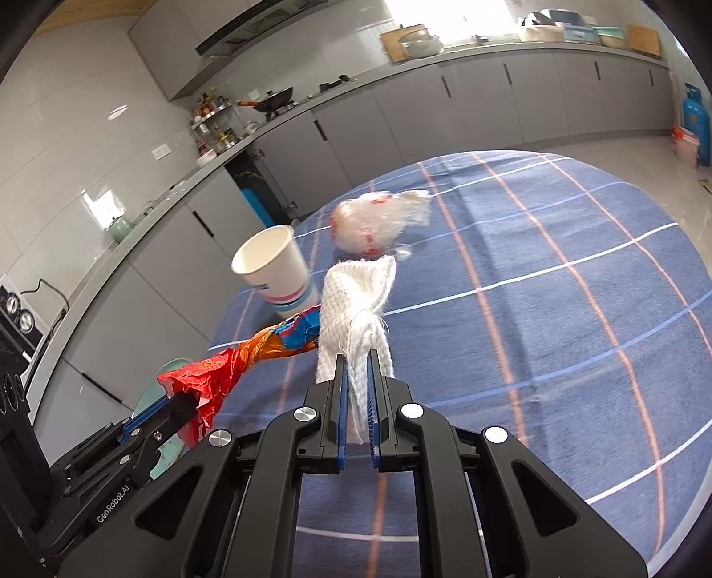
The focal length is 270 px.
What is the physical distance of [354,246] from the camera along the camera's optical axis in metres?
0.31

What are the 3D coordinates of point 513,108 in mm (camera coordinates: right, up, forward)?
(1008, 1152, 1218)

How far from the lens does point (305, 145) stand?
1.55 metres

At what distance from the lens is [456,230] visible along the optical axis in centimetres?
28.5

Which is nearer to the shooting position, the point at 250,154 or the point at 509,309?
the point at 509,309

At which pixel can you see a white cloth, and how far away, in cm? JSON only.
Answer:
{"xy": [352, 307], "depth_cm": 14.0}

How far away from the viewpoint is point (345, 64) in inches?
60.91

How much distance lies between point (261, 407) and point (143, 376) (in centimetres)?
72.8

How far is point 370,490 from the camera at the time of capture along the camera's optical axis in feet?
0.47

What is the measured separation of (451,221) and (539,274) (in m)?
0.13

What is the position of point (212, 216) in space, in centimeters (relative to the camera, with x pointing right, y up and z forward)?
(-63.9, 34.6, 111.3)

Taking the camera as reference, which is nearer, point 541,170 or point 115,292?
point 541,170

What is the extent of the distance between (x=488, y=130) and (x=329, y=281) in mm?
1800

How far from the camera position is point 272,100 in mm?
1461

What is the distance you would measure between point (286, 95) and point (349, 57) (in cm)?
59.8

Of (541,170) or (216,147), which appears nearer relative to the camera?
(541,170)

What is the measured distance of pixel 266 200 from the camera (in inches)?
71.03

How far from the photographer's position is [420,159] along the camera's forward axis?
5.189ft
